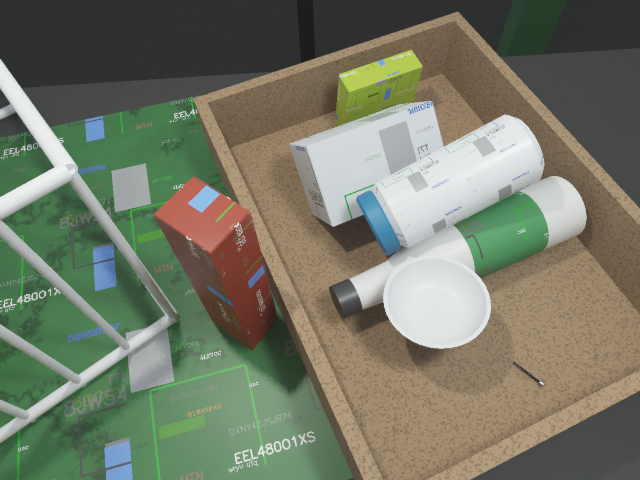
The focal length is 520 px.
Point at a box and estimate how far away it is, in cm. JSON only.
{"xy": [220, 259], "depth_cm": 31.6}
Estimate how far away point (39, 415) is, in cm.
42.5
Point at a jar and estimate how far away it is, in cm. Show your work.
Pixel: (452, 183)
Opposite edges: (370, 225), (536, 140)
Size in pixels = sqrt((536 - 370)^2 + (225 - 140)^2) = 186 px
Real size: about 14.1 cm
Distance from the camera = focal length * real size / size in pixels = 520 * 14.1 / 186 = 39.4 cm
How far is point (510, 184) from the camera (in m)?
0.402
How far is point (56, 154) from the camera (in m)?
0.283
